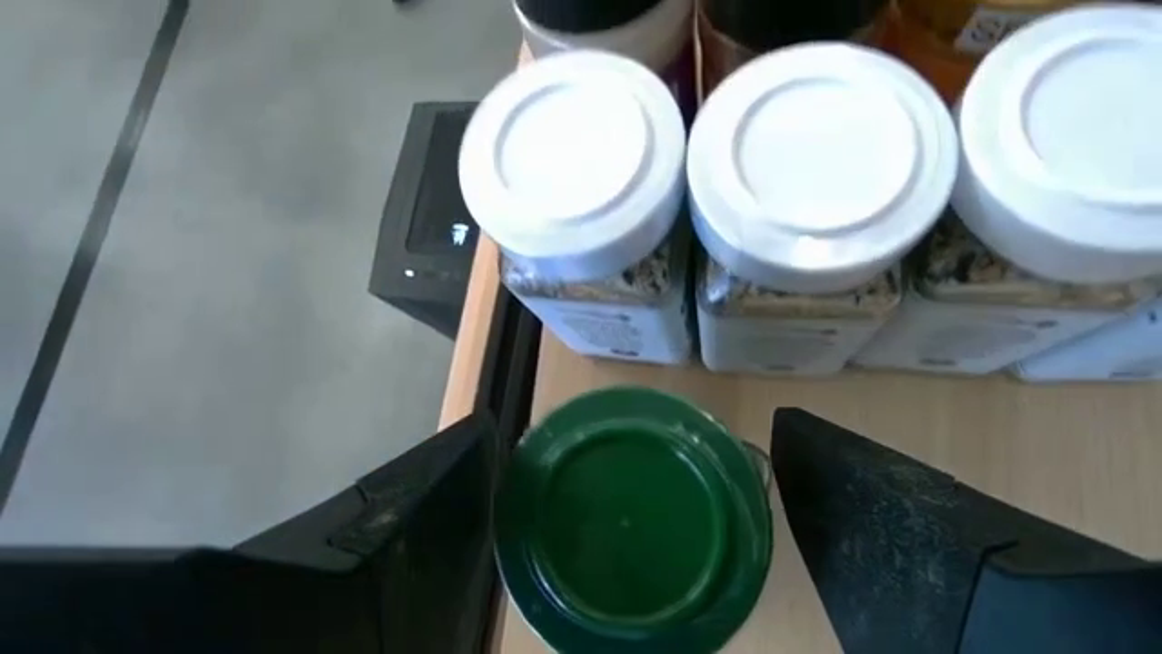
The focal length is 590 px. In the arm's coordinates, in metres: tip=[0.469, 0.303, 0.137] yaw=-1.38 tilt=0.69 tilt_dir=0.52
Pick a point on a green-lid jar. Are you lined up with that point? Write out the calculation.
Green-lid jar: pixel (627, 511)
Going straight down, the gripper lands at: (639, 434)
Error right in the image ≈ 0.001 m
Error up in the image ≈ -0.014 m
Image right, in the arm's axes = (cos(yaw), sin(yaw)) = (cos(-1.38), sin(-1.38)) = (0.190, -0.982)
Image up, in the arm's axes = (-sin(yaw), cos(yaw)) = (0.982, 0.190)
Move = error right · image right + error up · image up = 0.001 · (0.190, -0.982) + (-0.014) · (0.982, 0.190) = (-0.014, -0.004) m
Goal = tip + move = (0.469, 0.303) + (-0.014, -0.004) = (0.455, 0.299) m
Distance to move = √((-0.014)² + (-0.004)²) = 0.015 m
Lined up (within 0.02 m)? 0.015 < 0.02, so yes
